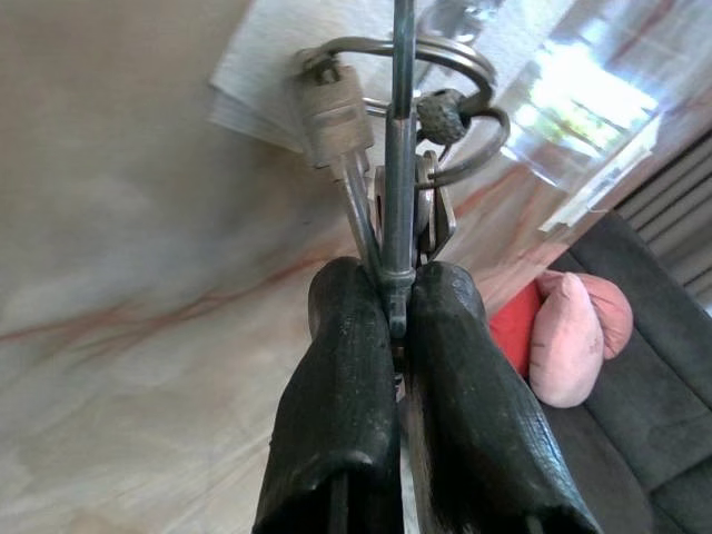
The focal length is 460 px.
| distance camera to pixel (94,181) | 3.0 inches |
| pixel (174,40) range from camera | 2.7 inches |
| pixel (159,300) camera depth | 4.2 inches |
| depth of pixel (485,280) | 14.5 inches |
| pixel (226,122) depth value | 3.3 inches |
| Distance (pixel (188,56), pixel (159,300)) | 2.3 inches |
